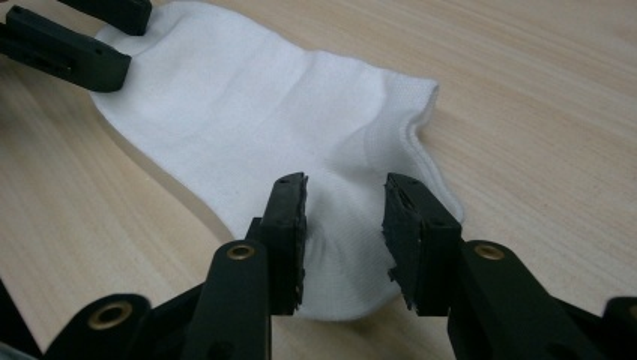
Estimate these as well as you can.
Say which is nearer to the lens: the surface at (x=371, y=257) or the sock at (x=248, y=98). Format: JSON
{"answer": "surface at (x=371, y=257)"}
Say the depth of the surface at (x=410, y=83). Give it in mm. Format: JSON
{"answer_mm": 112}
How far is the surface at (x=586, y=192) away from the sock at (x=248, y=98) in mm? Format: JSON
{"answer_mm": 130}
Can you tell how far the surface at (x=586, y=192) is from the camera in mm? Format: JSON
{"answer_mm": 112}
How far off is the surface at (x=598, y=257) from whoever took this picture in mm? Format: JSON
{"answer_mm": 103}
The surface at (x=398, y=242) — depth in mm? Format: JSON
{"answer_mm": 81}
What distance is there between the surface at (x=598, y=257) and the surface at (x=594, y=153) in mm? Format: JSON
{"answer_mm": 39}
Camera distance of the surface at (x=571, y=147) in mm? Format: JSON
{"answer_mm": 120}
